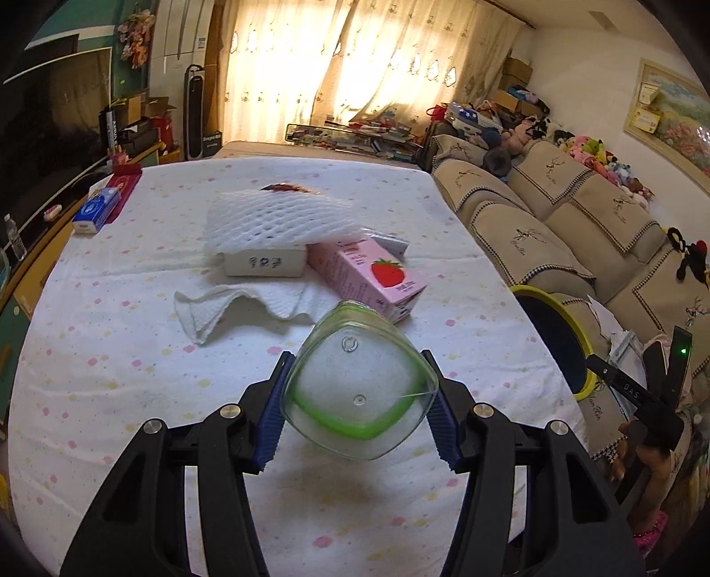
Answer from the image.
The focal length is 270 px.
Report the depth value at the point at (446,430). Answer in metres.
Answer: 0.074 metres.
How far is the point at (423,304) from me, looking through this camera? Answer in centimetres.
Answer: 27.1 centimetres.
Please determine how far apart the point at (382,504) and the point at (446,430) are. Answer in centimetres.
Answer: 11.4 centimetres.
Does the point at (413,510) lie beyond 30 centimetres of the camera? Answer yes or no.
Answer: No.
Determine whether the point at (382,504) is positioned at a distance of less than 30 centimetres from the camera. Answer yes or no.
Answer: Yes.
